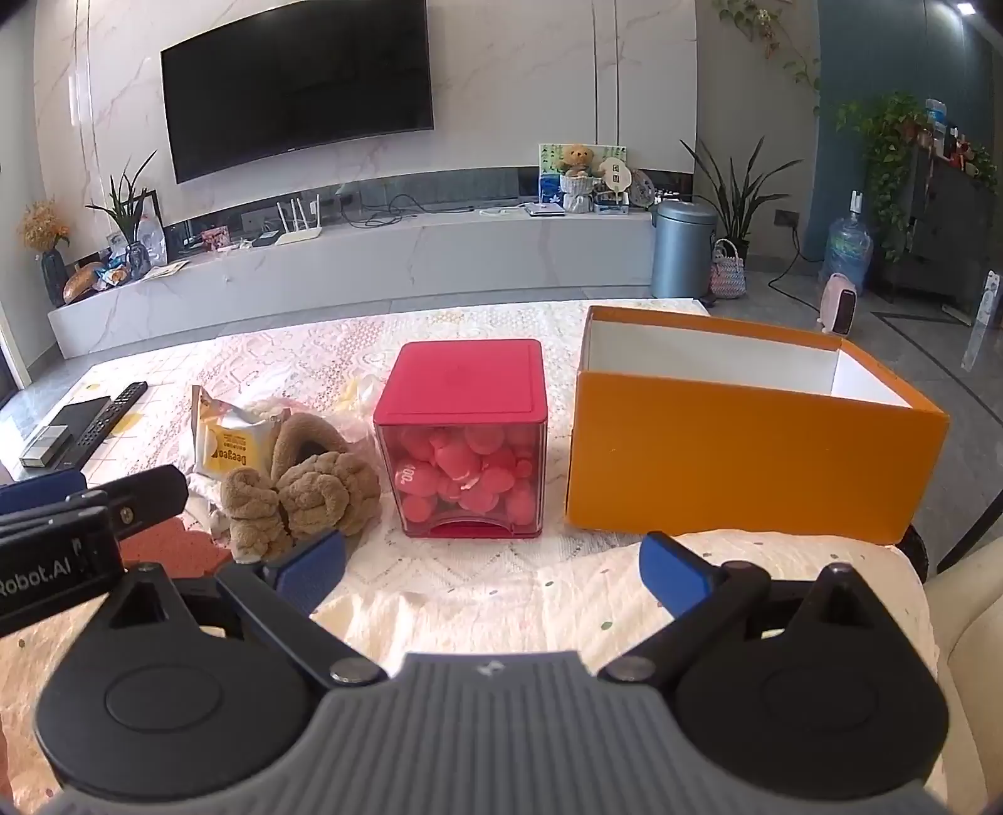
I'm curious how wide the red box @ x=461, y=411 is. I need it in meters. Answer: 0.115 meters wide.
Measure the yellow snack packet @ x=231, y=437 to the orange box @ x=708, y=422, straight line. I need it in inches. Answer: 14.5 inches or so.
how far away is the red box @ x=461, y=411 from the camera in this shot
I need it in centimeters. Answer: 31.3 centimeters.
